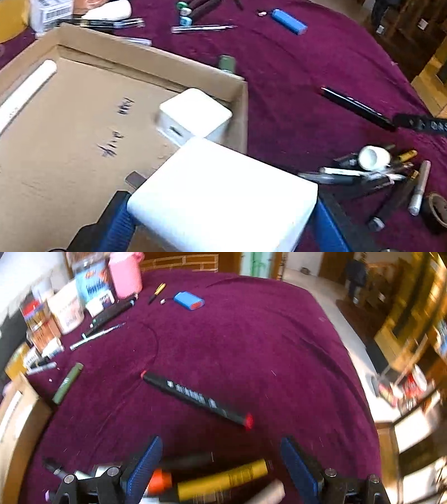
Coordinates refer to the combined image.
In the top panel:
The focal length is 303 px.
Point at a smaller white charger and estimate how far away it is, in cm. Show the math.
Location: (194, 117)
Edges: (175, 146), (208, 96)
Span in the image = sqrt((208 - 175)^2 + (146 - 96)^2) = 60 px
Physical span ≈ 5.4 cm
Depth = focal length * physical span / span in the image = 303 * 5.4 / 60 = 27.3 cm
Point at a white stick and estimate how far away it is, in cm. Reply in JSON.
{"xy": [4, 113], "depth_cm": 20.0}
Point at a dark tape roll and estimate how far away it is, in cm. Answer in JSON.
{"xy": [439, 212], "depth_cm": 30.5}
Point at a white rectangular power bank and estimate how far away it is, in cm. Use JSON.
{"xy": [225, 215], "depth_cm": 9.5}
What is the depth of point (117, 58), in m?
0.288
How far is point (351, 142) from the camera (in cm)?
36.0
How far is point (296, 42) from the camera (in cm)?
53.1
